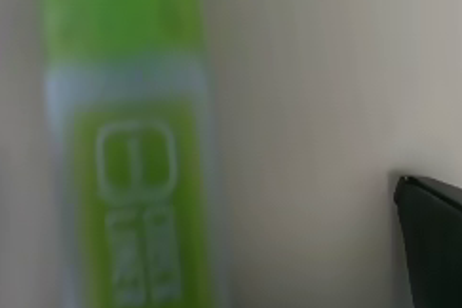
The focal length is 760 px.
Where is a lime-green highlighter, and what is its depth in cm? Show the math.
Position in the image: (128, 103)
Opposite edges: (60, 176), (213, 162)
Apparent span = √((213 - 60)² + (176 - 162)²) = 154 px
Actual span ≈ 2.3 cm
Depth = focal length · actual span / apparent span = 760 · 2.3 / 154 = 11.4 cm
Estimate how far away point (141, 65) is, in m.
0.11
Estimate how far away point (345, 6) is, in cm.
12.0
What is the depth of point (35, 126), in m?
0.12
